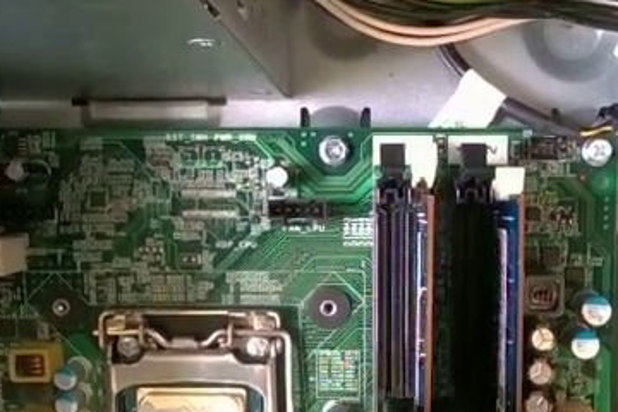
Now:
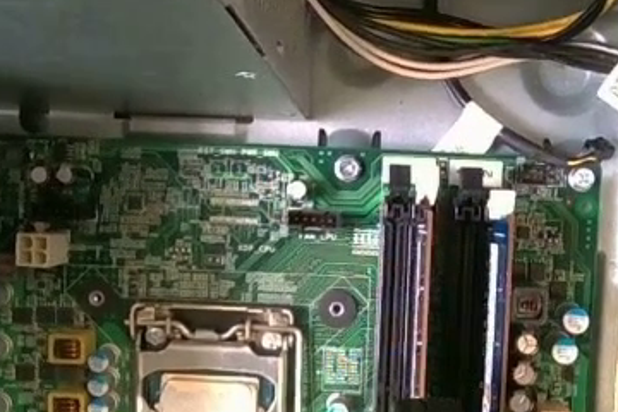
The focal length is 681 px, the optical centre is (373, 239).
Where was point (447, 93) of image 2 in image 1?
[442, 62]
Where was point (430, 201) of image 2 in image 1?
[427, 184]
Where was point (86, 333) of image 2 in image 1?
[51, 347]
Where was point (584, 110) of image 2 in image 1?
[596, 75]
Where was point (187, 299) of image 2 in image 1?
[162, 304]
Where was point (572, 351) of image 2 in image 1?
[593, 344]
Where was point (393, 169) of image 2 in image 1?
[385, 149]
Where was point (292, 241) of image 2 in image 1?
[275, 234]
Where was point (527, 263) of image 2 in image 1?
[540, 248]
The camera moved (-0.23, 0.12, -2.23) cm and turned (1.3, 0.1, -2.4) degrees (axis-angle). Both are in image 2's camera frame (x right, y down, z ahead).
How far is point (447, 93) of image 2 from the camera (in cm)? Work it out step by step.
Match in image 1: (442, 62)
Lens distortion: small
With the camera's turn undone = (442, 62) rotated by (-1.3, -0.1, 2.4) degrees = (447, 81)
Disparity in y = 81 − 93 = -12 px
Pixels from centre = 81 − 239 = -158 px
Depth = (focal length × move down − pixels from centre × move ahead) ÷ disparity = (681 × 0.12 − (-158) × (-2.23)) ÷ (-12) = (81.72 − 352.34) ÷ (-12) = -270.62 ÷ (-12) = 22.6 cm
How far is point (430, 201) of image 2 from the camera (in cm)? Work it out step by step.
Match in image 1: (427, 184)
Lens distortion: small
With the camera's turn undone = (427, 184) rotated by (-1.3, -0.1, 2.4) degrees = (428, 202)
Disparity in x = 428 − 430 = -2 px, too small to triangulate
Estimated depth ≈ 19.6 cm
